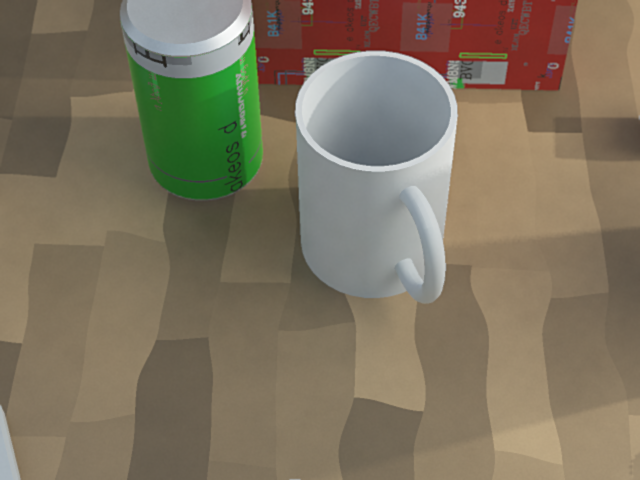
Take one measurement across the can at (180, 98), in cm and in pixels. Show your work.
True size: about 6.4 cm
Edges: (136, 102), (258, 93)
Size in pixels = sqrt((258 - 136)^2 + (102 - 93)^2) = 122 px
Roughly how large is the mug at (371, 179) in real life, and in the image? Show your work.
True size: about 13.0 cm
Edges: (362, 296), (381, 51)
Size in pixels = sqrt((381 - 362)^2 + (296 - 51)^2) = 246 px
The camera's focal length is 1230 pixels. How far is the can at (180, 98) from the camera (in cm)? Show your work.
Depth = focal length * true size / size in pixels = 1230 * 6.4 / 122 = 64.5 cm
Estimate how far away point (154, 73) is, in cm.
61.4
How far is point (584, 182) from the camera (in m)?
0.700
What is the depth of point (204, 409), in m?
0.617
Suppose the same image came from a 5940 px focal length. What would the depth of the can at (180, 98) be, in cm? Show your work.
Depth = focal length * true size / size in pixels = 5940 * 6.4 / 122 = 311.6 cm
